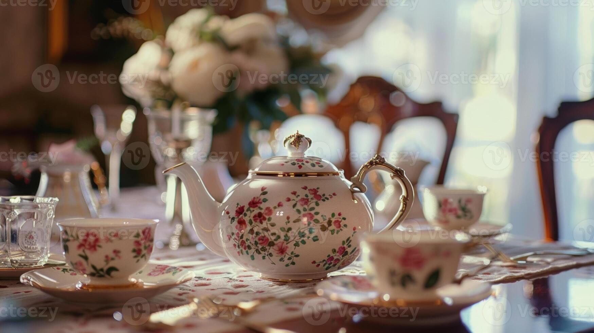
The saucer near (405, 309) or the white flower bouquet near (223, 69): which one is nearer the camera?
Looks like the saucer.

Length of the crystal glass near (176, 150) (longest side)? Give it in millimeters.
Looks like 191 millimeters.

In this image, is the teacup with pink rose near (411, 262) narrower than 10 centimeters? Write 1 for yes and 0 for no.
1

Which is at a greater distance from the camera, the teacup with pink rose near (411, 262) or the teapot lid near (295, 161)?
the teapot lid

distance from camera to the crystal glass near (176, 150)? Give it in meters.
Close to 1.289 meters.

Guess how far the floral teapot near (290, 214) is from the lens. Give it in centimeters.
Roughly 96.2 centimeters.

